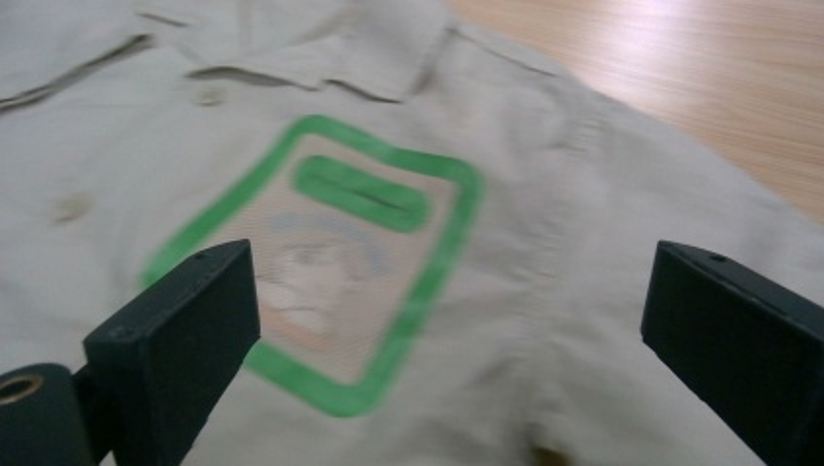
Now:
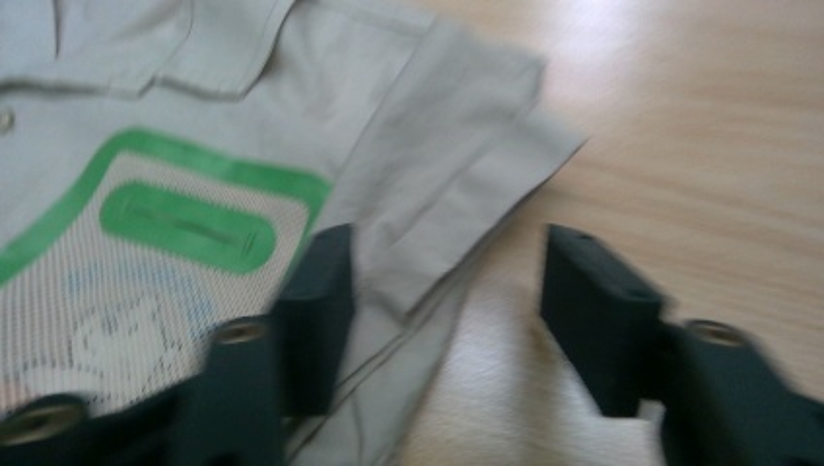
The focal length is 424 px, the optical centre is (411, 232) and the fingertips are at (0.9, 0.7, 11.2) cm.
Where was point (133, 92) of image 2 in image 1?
[312, 86]
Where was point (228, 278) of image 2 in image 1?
[395, 235]
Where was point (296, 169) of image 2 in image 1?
[446, 161]
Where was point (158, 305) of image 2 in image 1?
[341, 249]
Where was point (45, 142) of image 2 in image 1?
[247, 117]
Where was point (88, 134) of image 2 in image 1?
[279, 115]
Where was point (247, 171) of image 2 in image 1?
[407, 157]
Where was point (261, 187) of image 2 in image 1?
[418, 170]
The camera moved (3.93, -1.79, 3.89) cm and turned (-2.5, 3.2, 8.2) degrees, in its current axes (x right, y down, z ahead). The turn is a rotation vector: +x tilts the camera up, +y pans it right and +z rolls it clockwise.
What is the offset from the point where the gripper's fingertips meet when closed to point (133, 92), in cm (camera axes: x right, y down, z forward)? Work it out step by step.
In image 1: (312, 86)
Lens distortion: small
With the camera's turn undone = (312, 86) rotated by (2.5, -3.2, -8.2) degrees = (263, 80)
Shift in x = 263 - 133 = 130 px
Pixels from centre = 263 - 411 = -148 px
Depth = (focal length · move right - pixels from centre · move ahead) / shift = (424 · 3.93 - (-148) · 3.89) / 130 = (1666.32 - (-575.72)) / 130 = 2242.04 / 130 = 17.2 cm
Right of the camera ≈ -11.4 cm
Down from the camera ≈ -5.8 cm
From the fingertips = (right, down, depth) - fingertips = (-11.4, -5.8, 17.2) - (0.9, 0.7, 11.2) = (-12.3, -6.5, 6.0) cm
Between the fingers? no
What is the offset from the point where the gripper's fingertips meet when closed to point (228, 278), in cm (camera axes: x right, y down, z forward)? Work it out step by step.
In image 1: (395, 235)
Lens distortion: small
With the camera's turn undone = (395, 235) rotated by (2.5, -3.2, -8.2) degrees = (371, 220)
Shift in x = 371 - 228 = 143 px
Pixels from centre = 371 - 411 = -40 px
Depth = (focal length · move right - pixels from centre · move ahead) / shift = (424 · 3.93 - (-40) · 3.89) / 143 = (1666.32 - (-155.6)) / 143 = 1821.92 / 143 = 12.7 cm
Right of the camera = (x - centre x) · depth / focal length = (228 - 411) · 12.7 / 424 = -5.5 cm
Down from the camera = (y - centre y) · depth / focal length = (278 - 232) · 12.7 / 424 = 1.4 cm
From the fingertips = (right, down, depth) - fingertips = (-5.5, 1.4, 12.7) - (0.9, 0.7, 11.2) = (-6.4, 0.7, 1.5) cm
Between the fingers? no
